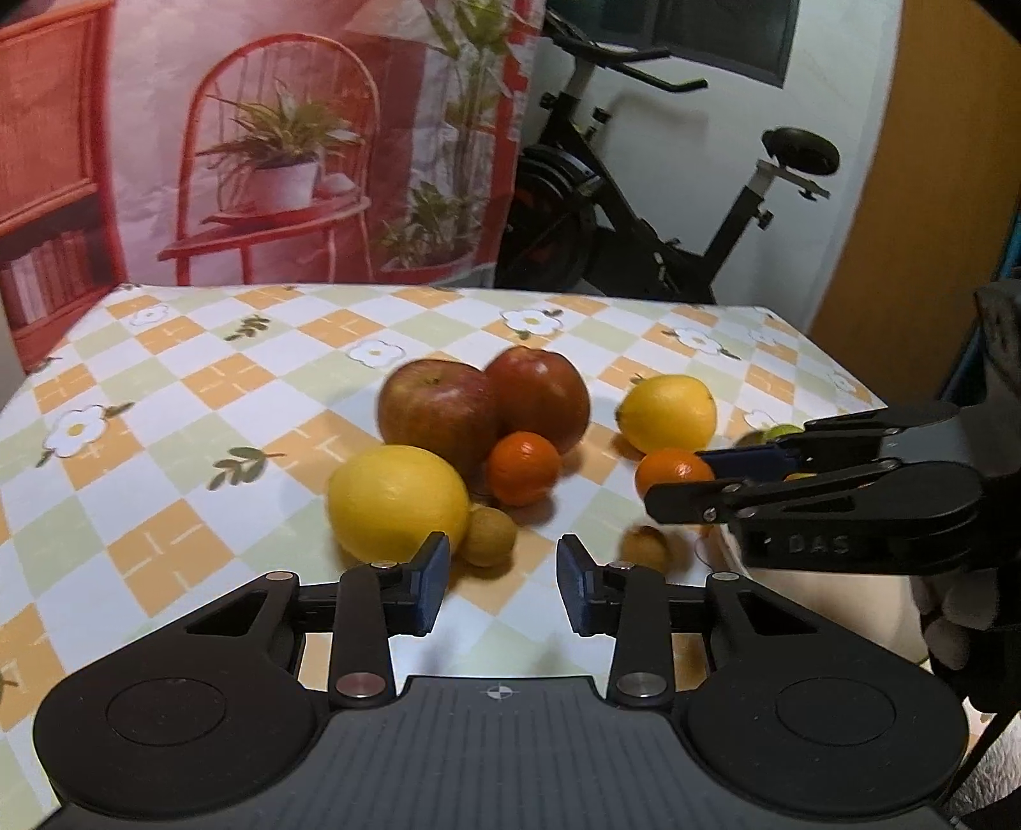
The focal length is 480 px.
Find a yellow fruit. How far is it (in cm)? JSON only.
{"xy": [668, 410], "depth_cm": 27.2}
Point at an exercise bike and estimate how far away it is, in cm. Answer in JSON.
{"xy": [547, 246], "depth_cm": 136.9}
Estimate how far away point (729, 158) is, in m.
1.160
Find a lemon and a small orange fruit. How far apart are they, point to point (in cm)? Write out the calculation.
Lemon: at (395, 494), depth ≈ 18.5 cm
Small orange fruit: at (522, 468), depth ≈ 23.4 cm
Difference in the image plane ≈ 5.3 cm
Depth difference = 23.4 - 18.5 = 4.9 cm
Total distance = √(difference in the image plane² + depth difference²) = √(5.3² + 4.9²) = 7.2 cm
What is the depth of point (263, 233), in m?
0.729
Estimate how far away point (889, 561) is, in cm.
10.3
